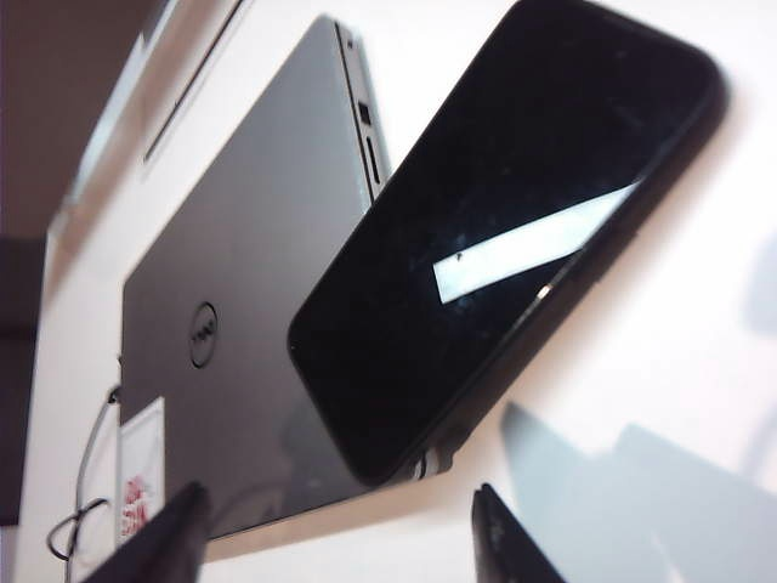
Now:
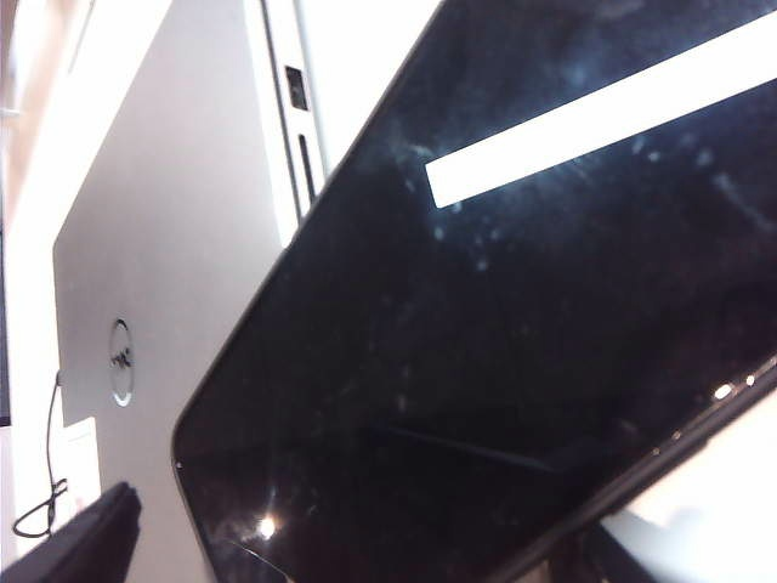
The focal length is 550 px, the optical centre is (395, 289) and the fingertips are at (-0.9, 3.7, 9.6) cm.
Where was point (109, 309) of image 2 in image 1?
[194, 299]
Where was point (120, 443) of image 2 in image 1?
[194, 401]
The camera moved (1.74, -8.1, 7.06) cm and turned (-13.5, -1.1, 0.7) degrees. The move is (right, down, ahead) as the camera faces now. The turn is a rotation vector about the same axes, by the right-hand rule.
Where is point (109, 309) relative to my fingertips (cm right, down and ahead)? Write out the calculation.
In image 1: (194, 299)
Lens distortion: small
Without the rotation = (194, 299) rotated by (13.5, 1.1, -0.7) degrees = (201, 170)
Shift in y = 170 − 309 = -139 px
Pixels from centre = 170 − 289 = -119 px
Depth = (focal length × move down − pixels from centre × move ahead) ÷ shift = (550 × (-8.1) − (-119) × 7.06) ÷ (-139) = (-4455 − (-840.14)) ÷ (-139) = -3614.86 ÷ (-139) = 26.0 cm
Right of the camera = (x − centre x) × depth ÷ focal length = (109 − 395) × 26.0 ÷ 550 = -13.5 cm
Down from the camera = (y − centre y) × depth ÷ focal length = (309 − 289) × 26.0 ÷ 550 = 0.9 cm
Offset = (right, down, depth) − fingertips = (-13.5, 0.9, 26.0) − (-0.9, 3.7, 9.6) = (-12.6, -2.8, 16.4) cm
Between the fingers? no
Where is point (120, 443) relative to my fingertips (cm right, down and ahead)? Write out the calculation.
In image 1: (194, 401)
Lens distortion: small
Without the rotation = (194, 401) rotated by (13.5, 1.1, -0.7) degrees = (210, 272)
Shift in y = 272 − 443 = -171 px
Pixels from centre = 272 − 289 = -17 px
Depth = (focal length × move down − pixels from centre × move ahead) ÷ shift = (550 × (-8.1) − (-17) × 7.06) ÷ (-171) = (-4455 − (-120.02)) ÷ (-171) = -4334.98 ÷ (-171) = 25.4 cm
Right of the camera = (x − centre x) × depth ÷ focal length = (120 − 395) × 25.4 ÷ 550 = -12.7 cm
Down from the camera = (y − centre y) × depth ÷ focal length = (443 − 289) × 25.4 ÷ 550 = 7.1 cm
Offset = (right, down, depth) − fingertips = (-12.7, 7.1, 25.4) − (-0.9, 3.7, 9.6) = (-11.8, 3.4, 15.8) cm
Between the fingers? no
